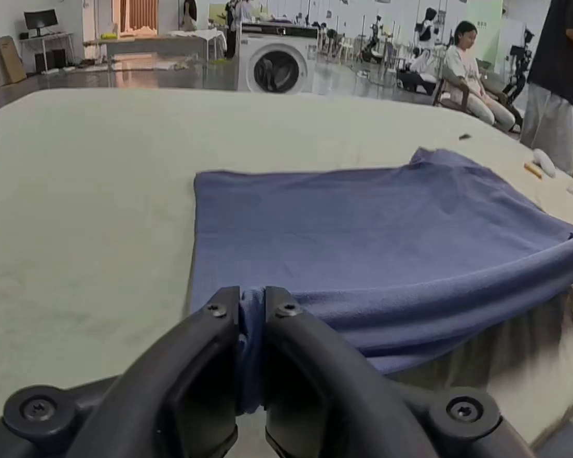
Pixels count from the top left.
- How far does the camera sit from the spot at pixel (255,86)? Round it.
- 2.0 m.
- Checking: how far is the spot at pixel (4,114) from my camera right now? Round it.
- 0.6 m.
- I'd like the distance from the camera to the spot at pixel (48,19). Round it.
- 3.2 m.
